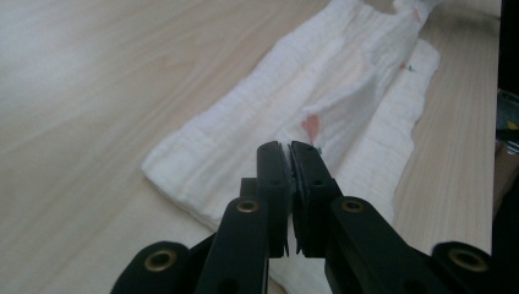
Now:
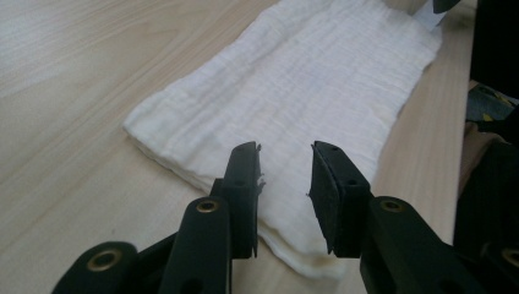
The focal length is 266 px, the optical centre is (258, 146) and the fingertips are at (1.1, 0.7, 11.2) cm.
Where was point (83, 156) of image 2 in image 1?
[104, 200]
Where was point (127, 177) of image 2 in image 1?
[147, 220]
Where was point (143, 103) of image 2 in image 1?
[160, 145]
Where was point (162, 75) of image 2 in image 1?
[178, 113]
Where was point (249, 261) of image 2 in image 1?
out of view
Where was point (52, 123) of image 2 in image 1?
[74, 165]
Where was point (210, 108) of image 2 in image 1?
[226, 146]
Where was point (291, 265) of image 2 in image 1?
out of view
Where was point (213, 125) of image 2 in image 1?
[229, 165]
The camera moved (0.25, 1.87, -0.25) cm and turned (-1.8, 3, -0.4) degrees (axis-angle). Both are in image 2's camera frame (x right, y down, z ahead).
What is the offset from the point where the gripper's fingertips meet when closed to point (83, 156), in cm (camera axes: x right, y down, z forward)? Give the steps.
In image 1: (104, 200)
Lens distortion: small
Corrected for the turn = (104, 200) rotated by (1.8, -3, 0.4) degrees = (85, 192)
Shift in y = 192 − 156 = 36 px
Pixels from centre = 192 − 146 = 46 px
Depth = (focal length × move down − pixels from centre × move ahead) ÷ shift = (266 × 1.87 − 46 × (-0.25)) ÷ 36 = (497.42 − (-11.5)) ÷ 36 = 508.92 ÷ 36 = 14.1 cm
Right of the camera = (x − centre x) × depth ÷ focal length = (83 − 258) × 14.1 ÷ 266 = -9.3 cm
Down from the camera = (y − centre y) × depth ÷ focal length = (156 − 146) × 14.1 ÷ 266 = 0.5 cm
Offset = (right, down, depth) − fingertips = (-9.3, 0.5, 14.1) − (1.1, 0.7, 11.2) = (-10.4, -0.2, 2.9) cm
Between the fingers? no
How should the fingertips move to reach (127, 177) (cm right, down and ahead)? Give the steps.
In image 1: (147, 220)
Lens distortion: small
Corrected for the turn = (147, 220) rotated by (1.8, -3, 0.4) degrees = (131, 212)
Shift in y = 212 − 177 = 35 px
Pixels from centre = 212 − 146 = 66 px
Depth = (focal length × move down − pixels from centre × move ahead) ÷ shift = (266 × 1.87 − 66 × (-0.25)) ÷ 35 = (497.42 − (-16.5)) ÷ 35 = 513.92 ÷ 35 = 14.7 cm
Right of the camera = (x − centre x) × depth ÷ focal length = (127 − 258) × 14.7 ÷ 266 = -7.2 cm
Down from the camera = (y − centre y) × depth ÷ focal length = (177 − 146) × 14.7 ÷ 266 = 1.7 cm
Offset = (right, down, depth) − fingertips = (-7.2, 1.7, 14.7) − (1.1, 0.7, 11.2) = (-8.3, 1.0, 3.5) cm
Between the fingers? no
